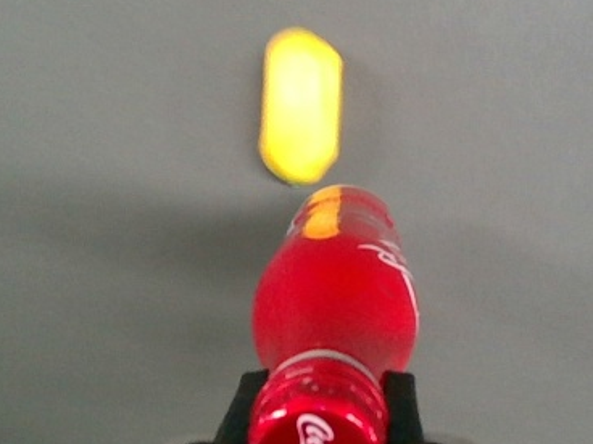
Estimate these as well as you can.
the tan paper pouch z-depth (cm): no tan paper pouch in view
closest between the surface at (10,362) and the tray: no tray visible
camera depth of the bottle (cm): 16.0
